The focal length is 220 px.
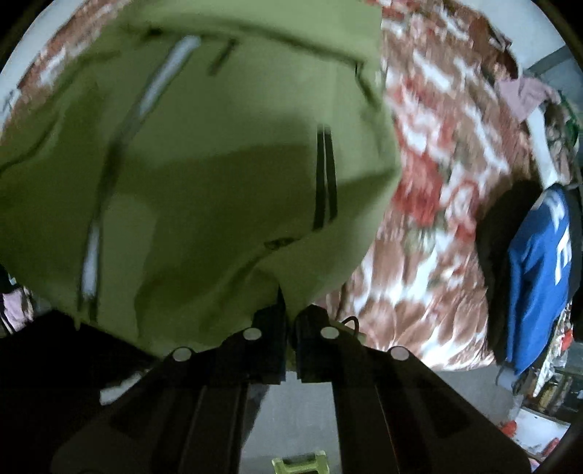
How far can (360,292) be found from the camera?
0.267 meters

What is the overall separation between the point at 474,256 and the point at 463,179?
14.4 cm

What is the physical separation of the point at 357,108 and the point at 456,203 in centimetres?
23.3

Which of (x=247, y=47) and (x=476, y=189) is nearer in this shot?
(x=247, y=47)

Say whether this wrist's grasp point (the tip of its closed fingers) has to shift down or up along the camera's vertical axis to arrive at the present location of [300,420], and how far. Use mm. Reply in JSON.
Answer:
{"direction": "down", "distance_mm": 860}

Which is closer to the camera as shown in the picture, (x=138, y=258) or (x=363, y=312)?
(x=138, y=258)

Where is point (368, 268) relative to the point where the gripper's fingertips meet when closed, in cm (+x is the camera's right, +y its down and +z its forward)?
(9.7, 0.3, 14.1)

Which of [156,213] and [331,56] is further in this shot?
[331,56]

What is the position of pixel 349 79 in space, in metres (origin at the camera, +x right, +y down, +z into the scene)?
(0.092, -0.250, 0.280)

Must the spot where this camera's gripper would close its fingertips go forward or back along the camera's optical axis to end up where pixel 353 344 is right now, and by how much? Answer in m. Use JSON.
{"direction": "back", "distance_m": 0.057}

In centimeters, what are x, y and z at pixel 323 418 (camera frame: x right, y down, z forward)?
(15.8, 90.6, 83.5)

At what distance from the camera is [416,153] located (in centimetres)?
29.3

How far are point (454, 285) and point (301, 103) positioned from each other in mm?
375

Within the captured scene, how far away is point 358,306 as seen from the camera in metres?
0.268

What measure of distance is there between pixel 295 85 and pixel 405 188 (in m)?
0.215

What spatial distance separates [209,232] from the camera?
22.7 centimetres

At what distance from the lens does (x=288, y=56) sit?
266mm

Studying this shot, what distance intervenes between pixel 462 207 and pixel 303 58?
0.370 m

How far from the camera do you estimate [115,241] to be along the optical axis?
0.203 metres

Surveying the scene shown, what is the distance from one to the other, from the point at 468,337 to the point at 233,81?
0.609 metres

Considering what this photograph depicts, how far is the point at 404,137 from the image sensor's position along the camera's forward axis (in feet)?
0.947

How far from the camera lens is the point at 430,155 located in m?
0.300

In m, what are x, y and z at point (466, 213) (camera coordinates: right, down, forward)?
(0.316, -0.043, 0.312)

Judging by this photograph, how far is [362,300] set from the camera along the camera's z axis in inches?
10.55

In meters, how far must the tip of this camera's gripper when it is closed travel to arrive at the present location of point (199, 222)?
0.151
